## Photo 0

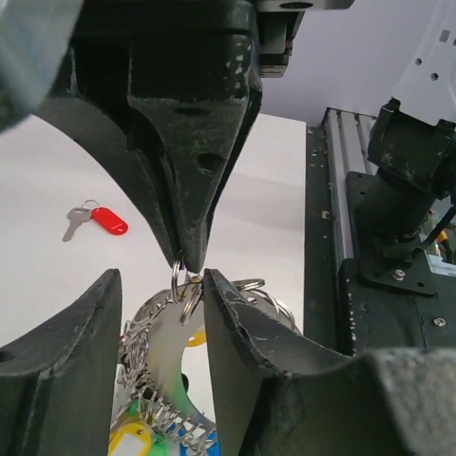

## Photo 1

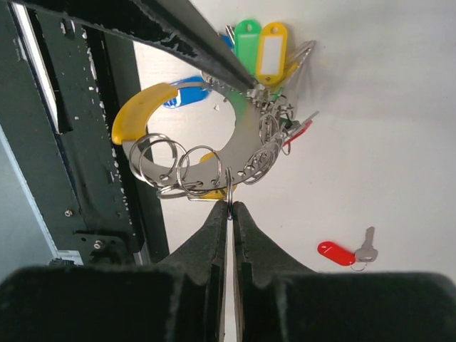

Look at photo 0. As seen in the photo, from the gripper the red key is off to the left.
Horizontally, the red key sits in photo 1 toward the right.
